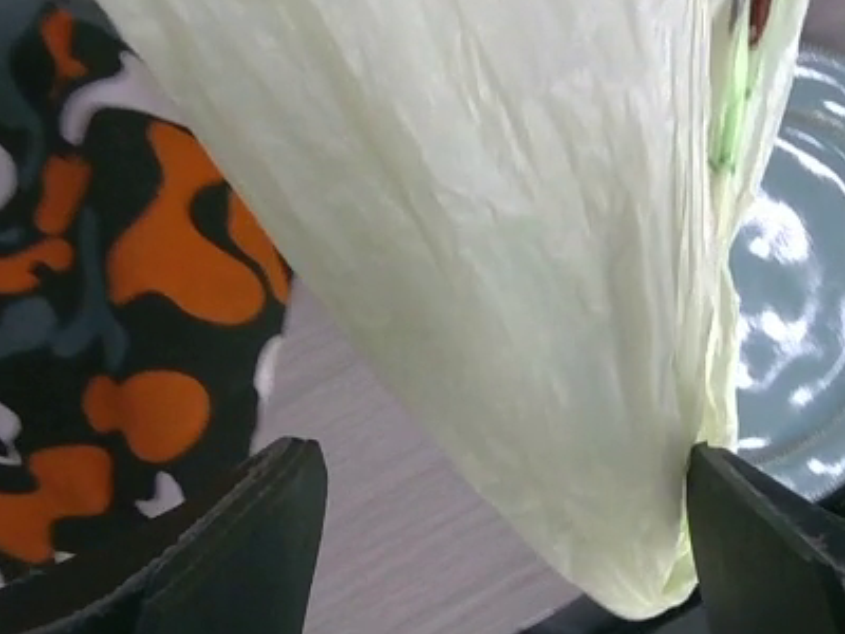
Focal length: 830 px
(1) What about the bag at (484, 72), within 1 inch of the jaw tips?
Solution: No.
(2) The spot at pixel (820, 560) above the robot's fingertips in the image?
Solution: No.
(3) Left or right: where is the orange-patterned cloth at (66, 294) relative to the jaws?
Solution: Left.
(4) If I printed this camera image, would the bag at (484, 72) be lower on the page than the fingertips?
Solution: No.
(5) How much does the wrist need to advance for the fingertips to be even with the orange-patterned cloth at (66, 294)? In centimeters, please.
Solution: 9.2 centimeters.
